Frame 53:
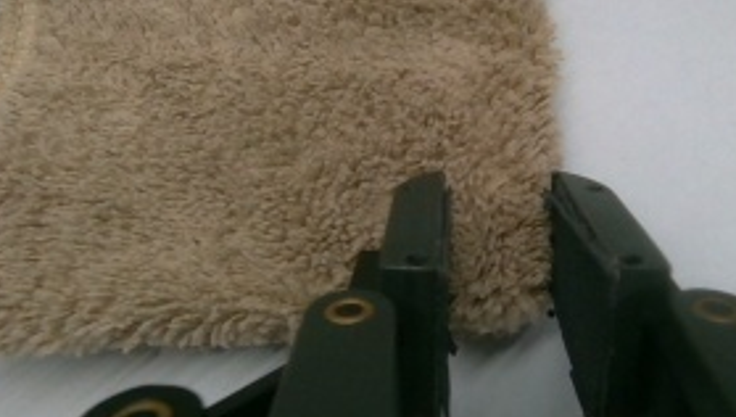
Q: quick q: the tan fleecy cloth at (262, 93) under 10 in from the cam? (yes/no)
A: Yes
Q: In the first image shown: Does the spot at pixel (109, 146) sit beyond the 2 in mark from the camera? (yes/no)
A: Yes
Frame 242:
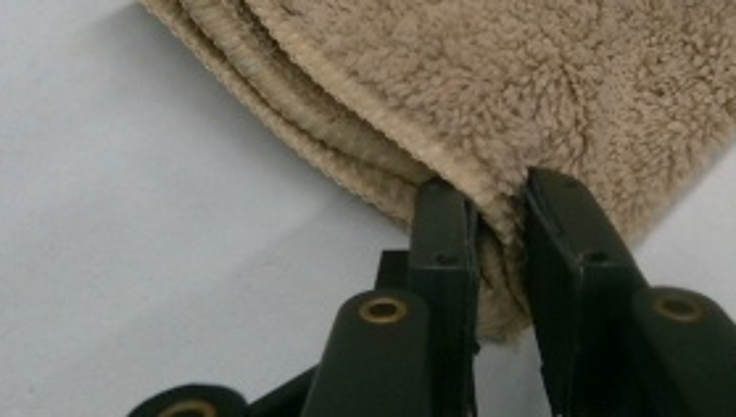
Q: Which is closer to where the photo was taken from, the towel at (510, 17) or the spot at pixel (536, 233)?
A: The closer one is the spot at pixel (536, 233).
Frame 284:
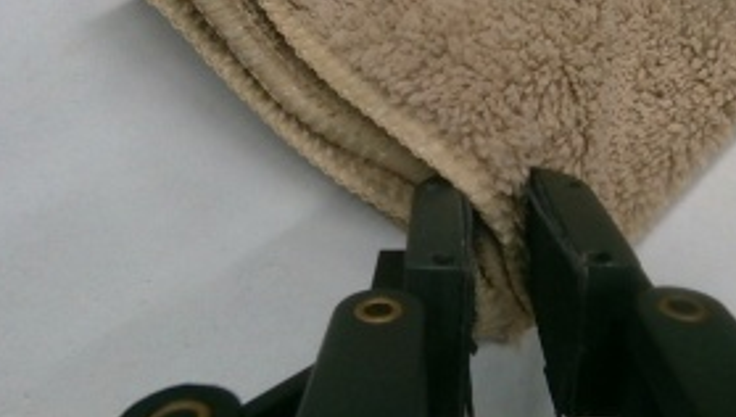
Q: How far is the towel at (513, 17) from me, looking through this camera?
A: About 4.2 in from the camera.
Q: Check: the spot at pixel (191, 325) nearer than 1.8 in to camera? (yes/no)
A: No
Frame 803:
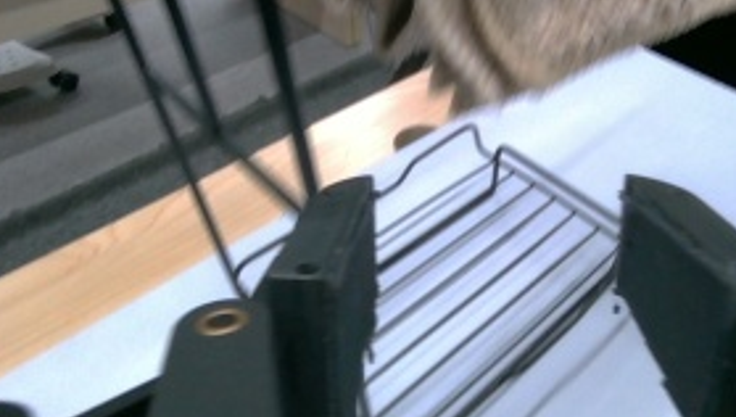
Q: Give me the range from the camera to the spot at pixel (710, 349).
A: I'd estimate 2.7 in.
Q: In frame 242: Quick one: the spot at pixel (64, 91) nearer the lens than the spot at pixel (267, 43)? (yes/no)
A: No
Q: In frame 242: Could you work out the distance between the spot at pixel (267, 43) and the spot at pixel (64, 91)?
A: The distance is about 2.1 in.
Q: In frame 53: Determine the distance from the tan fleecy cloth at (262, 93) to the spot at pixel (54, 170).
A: About 1.5 in apart.
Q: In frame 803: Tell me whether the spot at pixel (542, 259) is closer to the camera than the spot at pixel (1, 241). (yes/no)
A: Yes
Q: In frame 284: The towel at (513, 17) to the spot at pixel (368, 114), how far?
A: About 1.5 in apart.
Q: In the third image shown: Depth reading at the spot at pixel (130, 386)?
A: Approximately 4.1 in.
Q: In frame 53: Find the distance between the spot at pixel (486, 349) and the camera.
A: 4.4 in or so.
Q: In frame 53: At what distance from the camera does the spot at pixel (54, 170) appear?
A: I'd say 4.2 in.
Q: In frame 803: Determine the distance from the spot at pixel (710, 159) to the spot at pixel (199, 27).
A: It comes to 67.7 in.
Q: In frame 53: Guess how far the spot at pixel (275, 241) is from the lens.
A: 3.9 in, roughly.
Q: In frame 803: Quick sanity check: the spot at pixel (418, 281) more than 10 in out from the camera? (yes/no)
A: Yes
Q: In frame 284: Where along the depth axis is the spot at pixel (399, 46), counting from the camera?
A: That's 4.0 in.
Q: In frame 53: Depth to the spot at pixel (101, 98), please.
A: 4.5 in, roughly.
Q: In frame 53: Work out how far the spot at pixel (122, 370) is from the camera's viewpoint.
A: Close to 4.2 in.
